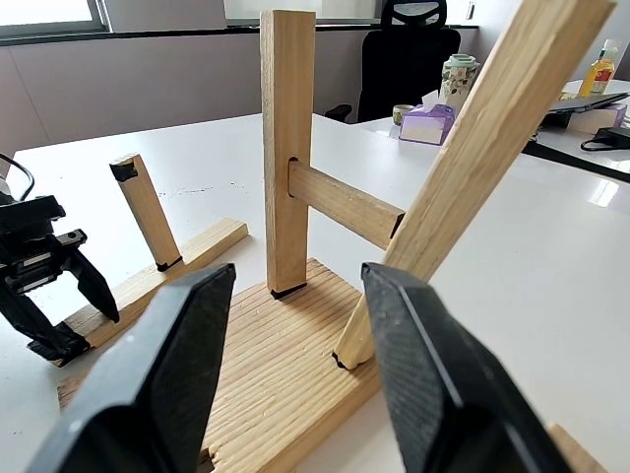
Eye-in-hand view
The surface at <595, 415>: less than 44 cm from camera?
yes
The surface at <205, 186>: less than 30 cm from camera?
no
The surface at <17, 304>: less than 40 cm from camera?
yes
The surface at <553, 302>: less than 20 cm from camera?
no
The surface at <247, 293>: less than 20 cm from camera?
no
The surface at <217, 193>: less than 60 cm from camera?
yes
